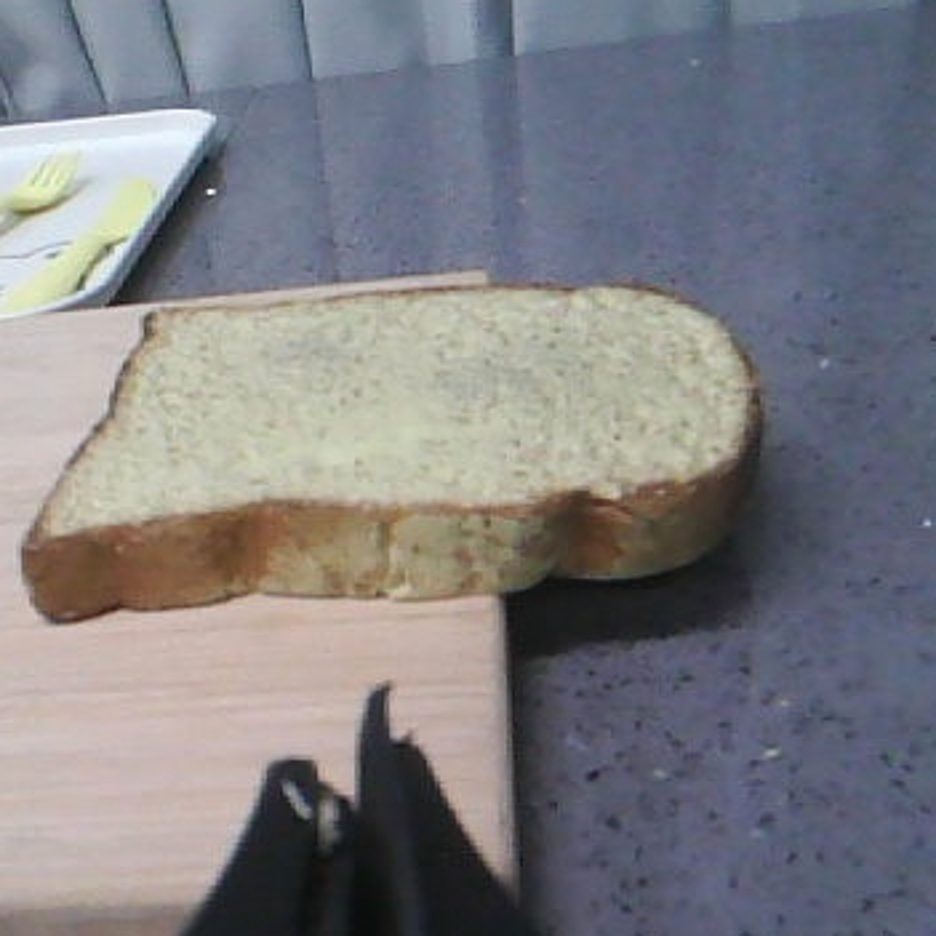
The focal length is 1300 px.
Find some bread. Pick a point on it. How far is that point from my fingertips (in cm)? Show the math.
Where the fingertips would meet: at (351, 852), depth ~ 11.7 cm
Bread: at (484, 438), depth ~ 26.3 cm
Ahead = object depth - fingertip depth = 26.3 - 11.7 = 14.6 cm
Right of the fingertips ~ 2.8 cm
Down from the fingertips ~ -4.4 cm
Straight-line distance = sqrt(ahead**2 + right**2 + down**2) = sqrt(14.6**2 + 2.8**2 + (-4.4)**2) = 15.5 cm
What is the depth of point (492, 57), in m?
0.708
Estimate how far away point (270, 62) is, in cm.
71.5
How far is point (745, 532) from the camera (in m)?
0.279
